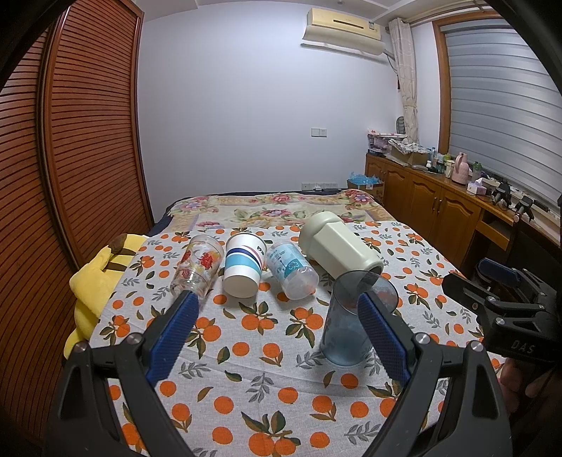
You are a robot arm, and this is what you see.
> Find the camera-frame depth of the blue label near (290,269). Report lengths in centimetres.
about 29.4 cm
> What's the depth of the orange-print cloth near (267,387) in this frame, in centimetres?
about 18.5 cm
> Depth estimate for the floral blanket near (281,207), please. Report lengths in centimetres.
about 132.5 cm
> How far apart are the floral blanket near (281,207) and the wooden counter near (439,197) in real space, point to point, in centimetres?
about 119.0 cm
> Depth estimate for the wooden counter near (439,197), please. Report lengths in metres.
about 1.288 m
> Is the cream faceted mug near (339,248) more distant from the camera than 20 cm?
yes
